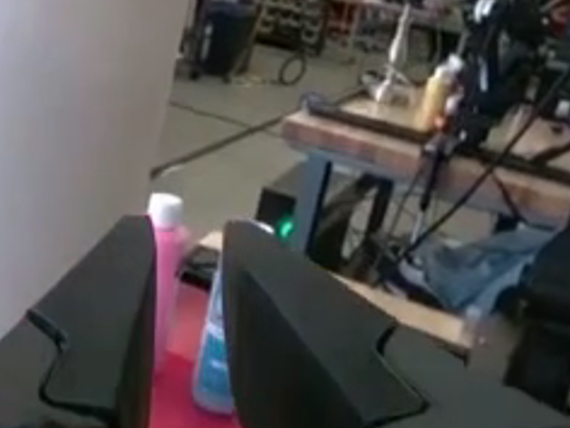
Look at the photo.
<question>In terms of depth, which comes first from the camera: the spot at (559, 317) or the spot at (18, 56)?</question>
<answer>The spot at (18, 56)</answer>
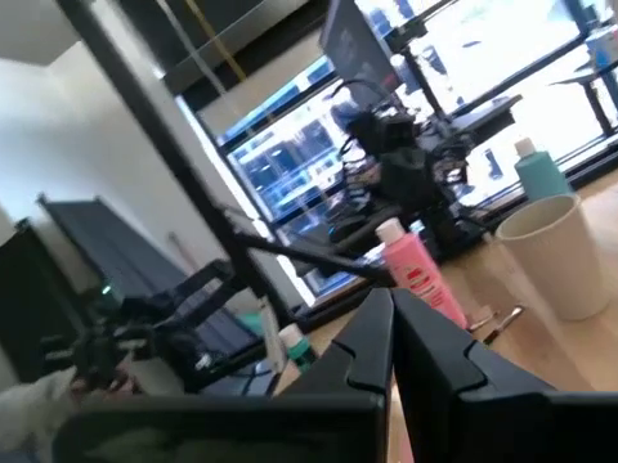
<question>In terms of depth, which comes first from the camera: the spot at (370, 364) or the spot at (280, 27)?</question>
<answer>The spot at (370, 364)</answer>
